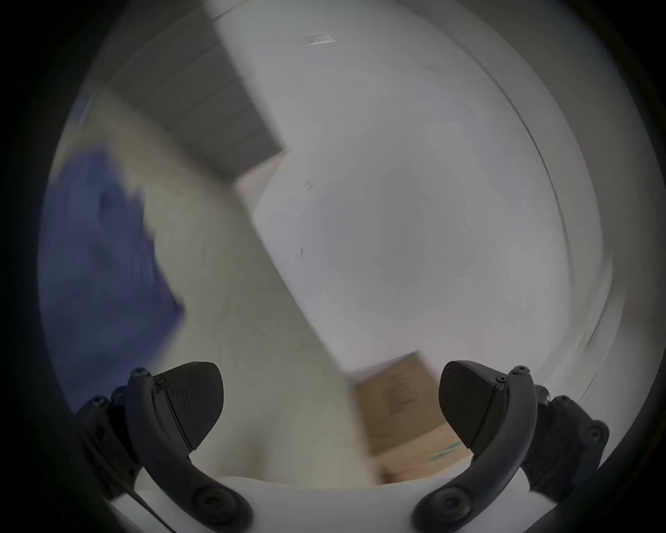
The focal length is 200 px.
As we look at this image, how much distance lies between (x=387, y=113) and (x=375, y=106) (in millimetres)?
98

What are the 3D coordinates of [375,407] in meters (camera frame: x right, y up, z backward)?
(0.235, -0.787, -0.906)

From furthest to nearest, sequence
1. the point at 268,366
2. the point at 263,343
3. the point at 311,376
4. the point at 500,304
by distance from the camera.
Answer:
the point at 500,304, the point at 311,376, the point at 263,343, the point at 268,366

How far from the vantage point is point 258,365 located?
0.475 m

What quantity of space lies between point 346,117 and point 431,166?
0.630m

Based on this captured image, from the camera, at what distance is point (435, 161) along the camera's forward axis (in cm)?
104.5

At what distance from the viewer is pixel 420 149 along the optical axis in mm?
1038

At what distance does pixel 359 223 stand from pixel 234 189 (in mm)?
798

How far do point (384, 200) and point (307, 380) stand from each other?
1.004 m

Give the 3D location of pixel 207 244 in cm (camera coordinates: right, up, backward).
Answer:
(-41.0, 7.6, -55.4)

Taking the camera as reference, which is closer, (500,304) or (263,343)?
(263,343)

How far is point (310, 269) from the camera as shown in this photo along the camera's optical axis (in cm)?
113.8

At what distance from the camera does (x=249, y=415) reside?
0.326 m

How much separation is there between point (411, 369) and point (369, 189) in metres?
1.108

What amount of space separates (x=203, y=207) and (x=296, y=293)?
0.713 meters

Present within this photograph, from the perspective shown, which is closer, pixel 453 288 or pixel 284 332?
pixel 284 332

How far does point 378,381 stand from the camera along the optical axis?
1.117m

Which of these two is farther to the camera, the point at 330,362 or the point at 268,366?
the point at 330,362

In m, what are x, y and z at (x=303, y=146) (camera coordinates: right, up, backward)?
(-0.183, 0.738, -1.053)

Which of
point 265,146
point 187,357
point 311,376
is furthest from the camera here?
point 265,146

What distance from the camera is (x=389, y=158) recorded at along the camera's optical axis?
1.054 metres

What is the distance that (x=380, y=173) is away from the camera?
1.067m

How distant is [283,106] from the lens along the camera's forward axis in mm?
1013
